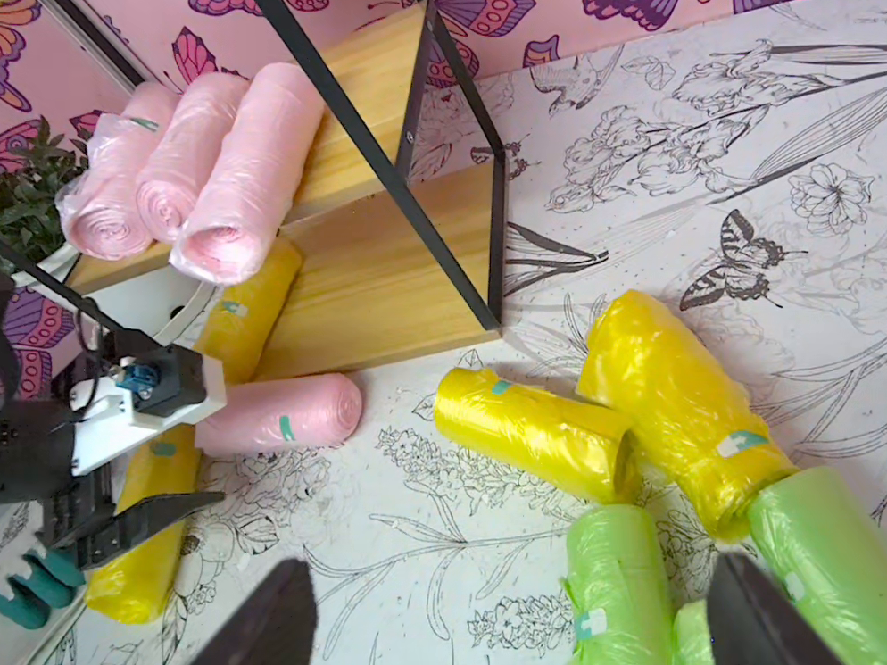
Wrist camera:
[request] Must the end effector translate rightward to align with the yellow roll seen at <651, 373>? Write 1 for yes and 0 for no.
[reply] 1
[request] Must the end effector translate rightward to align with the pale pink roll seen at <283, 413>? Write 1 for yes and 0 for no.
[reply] 0
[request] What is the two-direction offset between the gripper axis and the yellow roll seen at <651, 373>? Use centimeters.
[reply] The gripper should go 8.1 cm right and 12.9 cm down.
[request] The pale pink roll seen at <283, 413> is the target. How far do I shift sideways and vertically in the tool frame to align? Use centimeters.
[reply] You'd move 18.0 cm left and 23.1 cm down.
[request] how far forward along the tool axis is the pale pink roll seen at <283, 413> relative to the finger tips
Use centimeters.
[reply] Close to 30.5 cm.
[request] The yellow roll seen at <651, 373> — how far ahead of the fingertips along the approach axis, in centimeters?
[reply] Around 22.2 cm to go.
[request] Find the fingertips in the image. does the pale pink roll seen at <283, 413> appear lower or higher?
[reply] The pale pink roll seen at <283, 413> is higher in the image.
